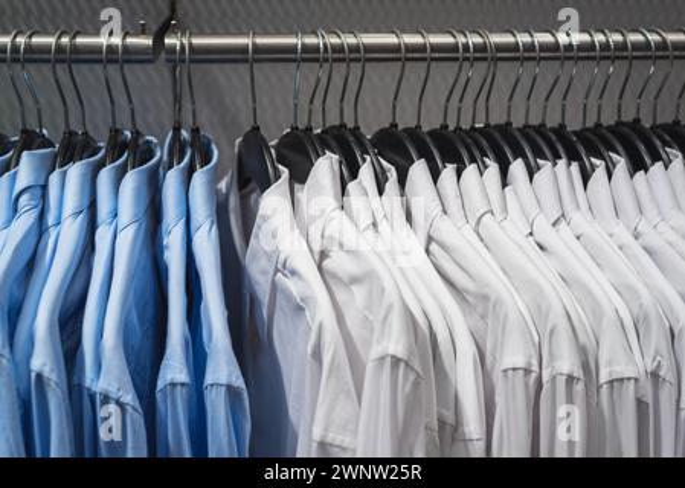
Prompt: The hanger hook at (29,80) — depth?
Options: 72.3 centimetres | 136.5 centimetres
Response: 136.5 centimetres

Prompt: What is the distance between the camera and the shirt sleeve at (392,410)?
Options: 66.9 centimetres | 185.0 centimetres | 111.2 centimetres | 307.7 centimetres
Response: 111.2 centimetres

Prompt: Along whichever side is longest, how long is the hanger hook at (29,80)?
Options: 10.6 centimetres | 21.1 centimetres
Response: 10.6 centimetres

